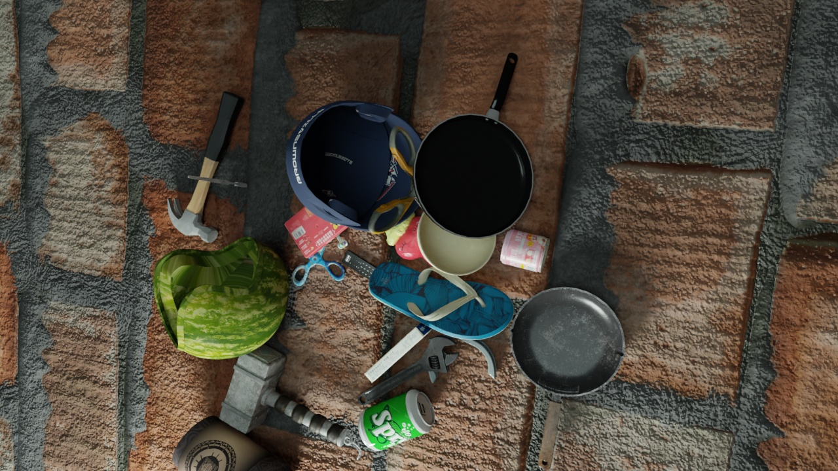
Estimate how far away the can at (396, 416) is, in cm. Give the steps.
Opposite edges: (359, 435), (433, 406)
Actual span: about 15.8 cm
Span in the image = sqrt((433 - 359)^2 + (435 - 406)^2) = 79 px
Focal length: about 600 px
Distance from the camera = focal length * actual span / span in the image = 600 * 15.8 / 79 = 120.0 cm
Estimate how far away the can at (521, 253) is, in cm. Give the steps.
Opposite edges: (502, 244), (546, 256)
Actual span: about 8.3 cm
Span in the image = sqrt((546 - 502)^2 + (256 - 244)^2) = 46 px
Distance from the camera = focal length * actual span / span in the image = 600 * 8.3 / 46 = 108.3 cm
